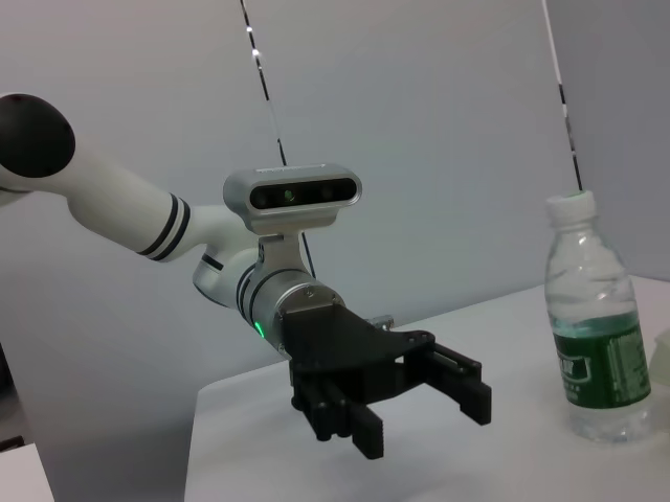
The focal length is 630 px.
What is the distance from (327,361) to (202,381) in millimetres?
533

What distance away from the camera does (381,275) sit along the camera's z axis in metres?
0.886

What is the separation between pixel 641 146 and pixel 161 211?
0.566m

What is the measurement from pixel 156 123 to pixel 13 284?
27.1 centimetres

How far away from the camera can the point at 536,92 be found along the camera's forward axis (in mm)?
881

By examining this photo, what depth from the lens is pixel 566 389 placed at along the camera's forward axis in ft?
1.519

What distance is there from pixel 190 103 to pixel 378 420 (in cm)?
60.8

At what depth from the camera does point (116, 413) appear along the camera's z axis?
847 millimetres

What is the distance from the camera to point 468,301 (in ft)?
2.981

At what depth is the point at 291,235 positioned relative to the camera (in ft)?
1.596

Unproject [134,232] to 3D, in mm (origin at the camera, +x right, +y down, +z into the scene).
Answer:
(-172, -16, 527)

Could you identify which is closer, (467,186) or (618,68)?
(618,68)

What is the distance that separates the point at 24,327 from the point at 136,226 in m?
0.391

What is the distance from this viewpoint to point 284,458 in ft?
1.829

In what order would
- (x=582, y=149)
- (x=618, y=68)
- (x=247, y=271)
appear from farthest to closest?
1. (x=582, y=149)
2. (x=618, y=68)
3. (x=247, y=271)

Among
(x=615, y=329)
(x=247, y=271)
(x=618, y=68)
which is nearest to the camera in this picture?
(x=615, y=329)

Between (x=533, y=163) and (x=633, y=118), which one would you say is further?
(x=533, y=163)

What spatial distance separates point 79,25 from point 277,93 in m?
0.254

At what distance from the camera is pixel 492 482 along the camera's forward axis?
435 mm

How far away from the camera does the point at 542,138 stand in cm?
89.1

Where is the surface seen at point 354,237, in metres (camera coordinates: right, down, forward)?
(0.017, -0.020, 0.873)

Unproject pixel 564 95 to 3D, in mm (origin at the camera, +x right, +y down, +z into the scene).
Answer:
(307, -217, 882)

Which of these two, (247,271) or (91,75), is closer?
(247,271)
